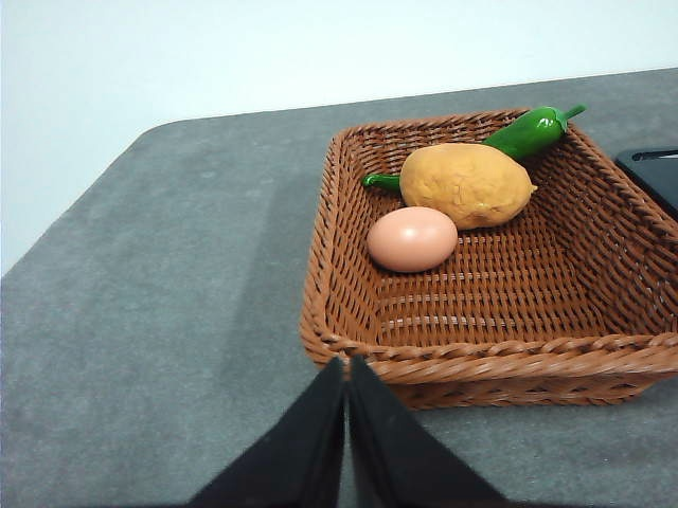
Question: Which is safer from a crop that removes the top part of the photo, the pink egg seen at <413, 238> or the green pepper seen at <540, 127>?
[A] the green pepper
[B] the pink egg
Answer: B

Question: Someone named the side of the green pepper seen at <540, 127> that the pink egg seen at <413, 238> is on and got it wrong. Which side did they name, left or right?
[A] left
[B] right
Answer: B

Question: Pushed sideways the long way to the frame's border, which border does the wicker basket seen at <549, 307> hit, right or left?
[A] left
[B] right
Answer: A

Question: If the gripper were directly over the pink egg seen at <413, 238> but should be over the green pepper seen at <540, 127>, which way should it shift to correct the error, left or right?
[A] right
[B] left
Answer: A

